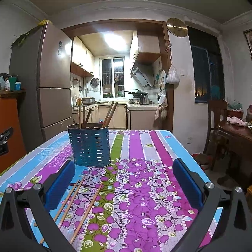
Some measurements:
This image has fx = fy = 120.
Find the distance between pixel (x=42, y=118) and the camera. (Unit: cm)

84.3 cm

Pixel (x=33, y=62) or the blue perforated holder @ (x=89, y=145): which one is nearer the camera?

the blue perforated holder @ (x=89, y=145)

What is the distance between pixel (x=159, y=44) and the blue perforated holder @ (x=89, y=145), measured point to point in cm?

191.8 cm

